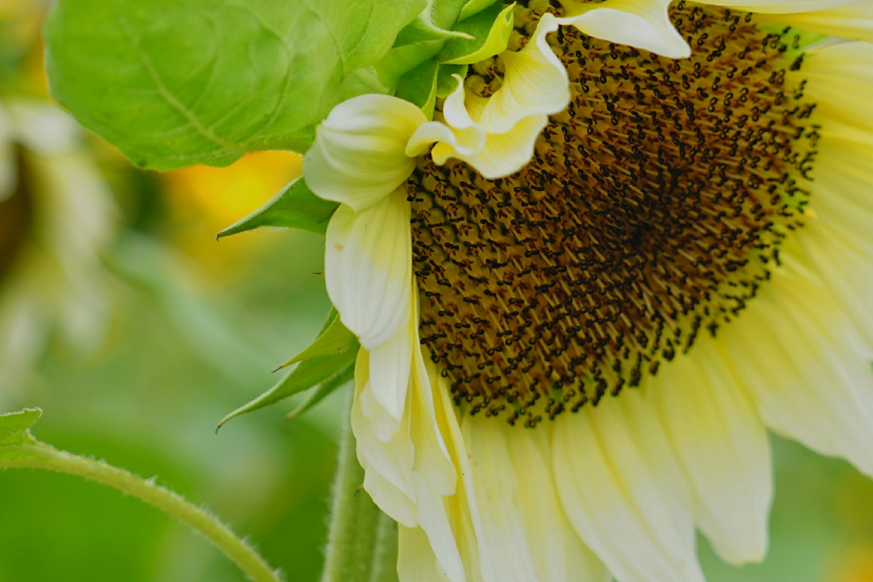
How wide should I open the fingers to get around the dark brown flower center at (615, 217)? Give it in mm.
113 mm.
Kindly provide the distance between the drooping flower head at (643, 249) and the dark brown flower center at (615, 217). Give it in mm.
17 mm.
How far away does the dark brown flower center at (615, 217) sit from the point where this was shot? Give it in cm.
50.5 cm.
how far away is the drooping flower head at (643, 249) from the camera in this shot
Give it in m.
0.519 m.
